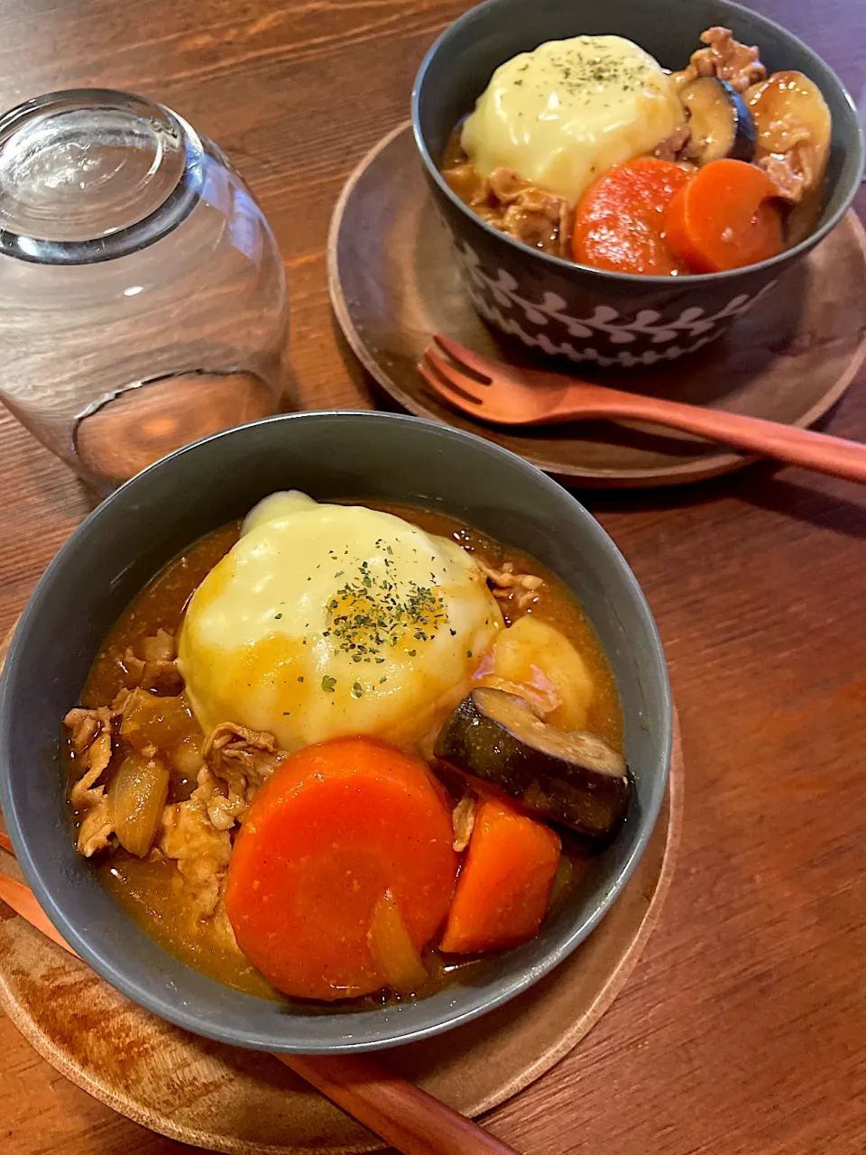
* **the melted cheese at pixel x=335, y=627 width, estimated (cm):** 7.1
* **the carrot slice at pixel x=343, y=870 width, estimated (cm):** 5.5
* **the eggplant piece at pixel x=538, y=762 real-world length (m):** 0.040
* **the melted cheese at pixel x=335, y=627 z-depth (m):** 0.284
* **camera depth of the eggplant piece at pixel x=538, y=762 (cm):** 25.0
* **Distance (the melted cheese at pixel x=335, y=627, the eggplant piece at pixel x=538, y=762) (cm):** 6.0
